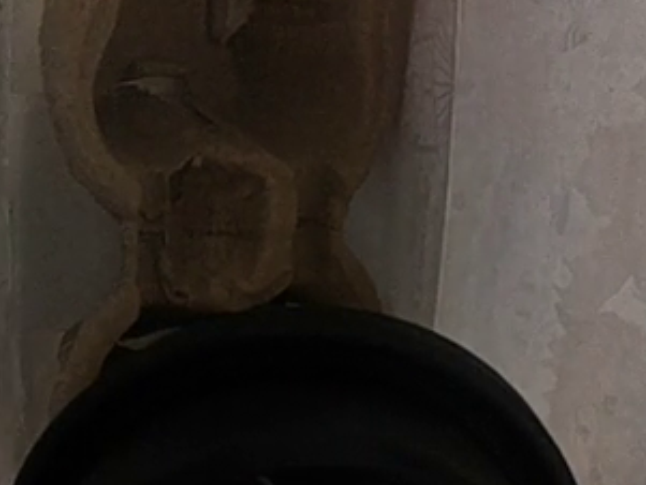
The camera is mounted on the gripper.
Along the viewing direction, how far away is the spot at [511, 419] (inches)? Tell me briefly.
The spot at [511, 419] sits 3.9 in from the camera.

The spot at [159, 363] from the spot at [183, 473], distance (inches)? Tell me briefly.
The distance separating the spot at [159, 363] and the spot at [183, 473] is roughly 0.7 in.

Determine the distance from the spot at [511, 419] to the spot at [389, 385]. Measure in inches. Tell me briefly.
Measured in 3D, the distance from the spot at [511, 419] to the spot at [389, 385] is 0.7 in.

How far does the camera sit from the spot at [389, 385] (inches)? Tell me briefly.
The distance from the camera to the spot at [389, 385] is 3.9 in.

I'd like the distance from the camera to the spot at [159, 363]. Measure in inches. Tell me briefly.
The camera is separated from the spot at [159, 363] by 3.8 in.

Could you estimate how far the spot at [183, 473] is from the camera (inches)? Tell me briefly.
The estimated depth of the spot at [183, 473] from the camera is 3.3 in.

